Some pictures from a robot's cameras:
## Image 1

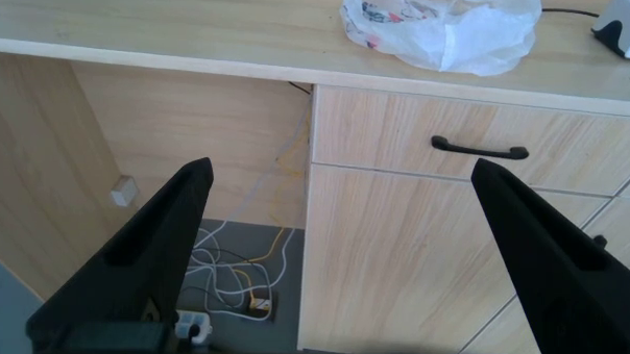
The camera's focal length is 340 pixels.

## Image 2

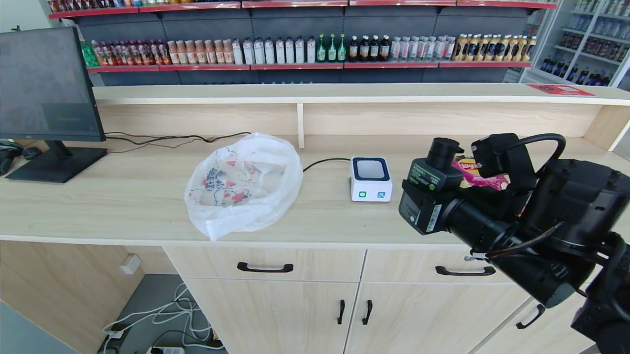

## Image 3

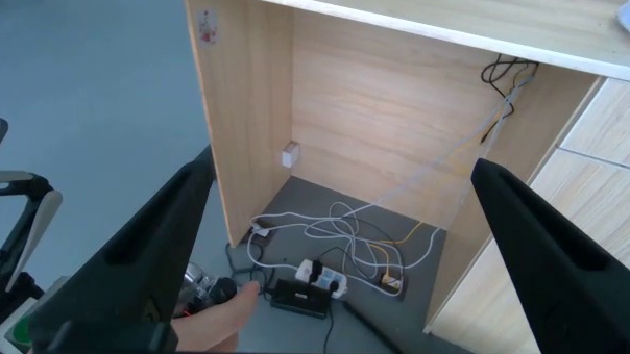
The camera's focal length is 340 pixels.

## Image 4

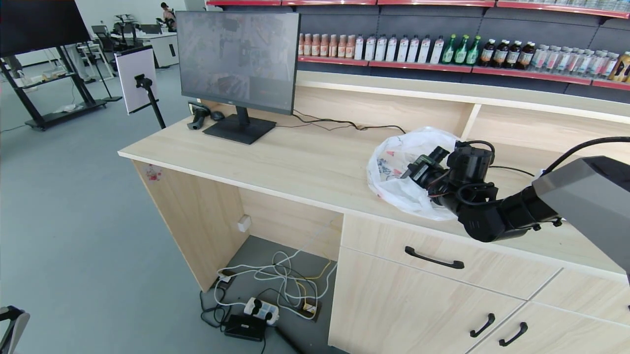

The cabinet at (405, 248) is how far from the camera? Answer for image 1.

0.602 m

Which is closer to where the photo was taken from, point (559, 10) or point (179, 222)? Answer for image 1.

point (179, 222)

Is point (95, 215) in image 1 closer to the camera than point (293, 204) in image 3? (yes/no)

yes

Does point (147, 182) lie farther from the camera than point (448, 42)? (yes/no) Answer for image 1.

yes

